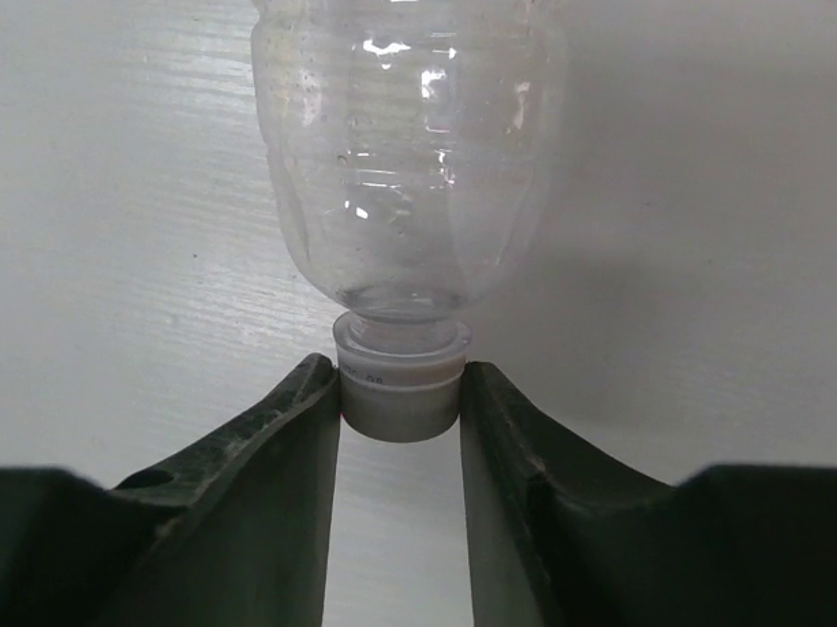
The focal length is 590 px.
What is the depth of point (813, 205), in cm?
15.1
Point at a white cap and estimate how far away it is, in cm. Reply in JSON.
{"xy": [400, 387], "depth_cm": 12.6}
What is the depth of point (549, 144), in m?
0.152
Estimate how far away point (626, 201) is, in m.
0.156
